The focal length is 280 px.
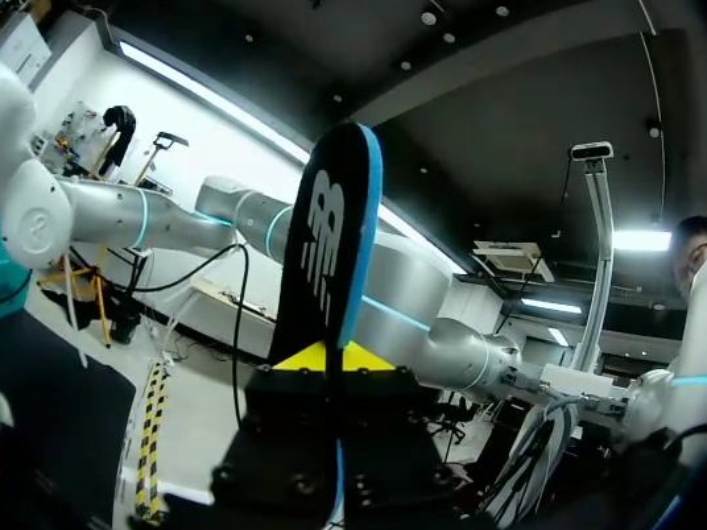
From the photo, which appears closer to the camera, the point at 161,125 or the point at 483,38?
the point at 483,38

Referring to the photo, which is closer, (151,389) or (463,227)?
(151,389)

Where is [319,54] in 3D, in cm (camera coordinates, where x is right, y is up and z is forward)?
(-31.4, 214.6, 223.4)

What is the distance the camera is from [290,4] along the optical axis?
64.48 inches

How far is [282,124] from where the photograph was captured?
2662 millimetres

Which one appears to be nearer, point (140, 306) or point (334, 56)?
point (334, 56)

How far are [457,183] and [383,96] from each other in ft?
5.765

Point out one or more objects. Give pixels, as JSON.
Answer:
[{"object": "insole", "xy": [333, 235]}]

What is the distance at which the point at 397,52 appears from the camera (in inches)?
73.67

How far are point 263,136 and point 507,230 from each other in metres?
3.477

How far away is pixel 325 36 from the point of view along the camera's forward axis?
1956mm

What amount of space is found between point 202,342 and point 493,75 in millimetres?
3952

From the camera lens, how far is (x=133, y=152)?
2.124 m

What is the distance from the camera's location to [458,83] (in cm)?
159.9

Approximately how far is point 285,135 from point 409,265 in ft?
9.301

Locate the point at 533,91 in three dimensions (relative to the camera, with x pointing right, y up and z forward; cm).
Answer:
(150.5, 134.5, 156.8)

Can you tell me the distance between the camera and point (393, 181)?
3.434 m

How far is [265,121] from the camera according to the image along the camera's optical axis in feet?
8.363
